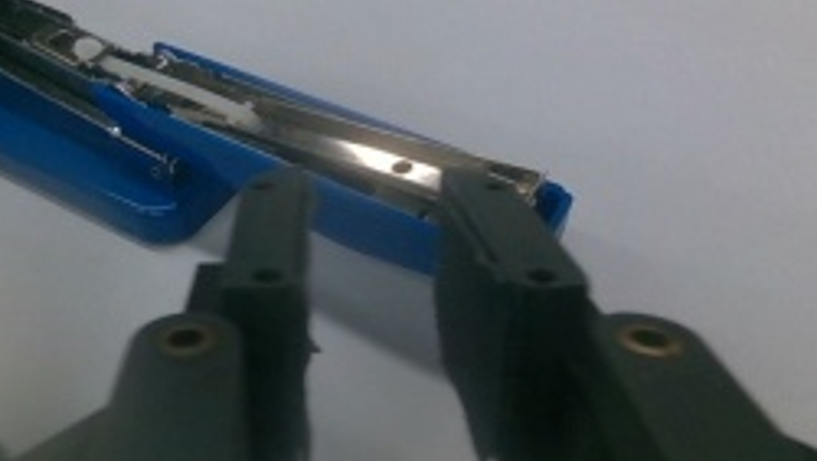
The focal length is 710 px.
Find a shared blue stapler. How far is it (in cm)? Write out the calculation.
Pixel: (138, 132)
Edge pixels: (167, 239), (230, 71)
Span in the image = √((230 - 167)² + (239 - 71)²) = 179 px
Actual span ≈ 4.5 cm
Depth = focal length × actual span / span in the image = 710 × 4.5 / 179 = 17.8 cm
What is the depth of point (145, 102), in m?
0.17
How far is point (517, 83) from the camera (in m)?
0.22
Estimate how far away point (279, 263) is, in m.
0.08
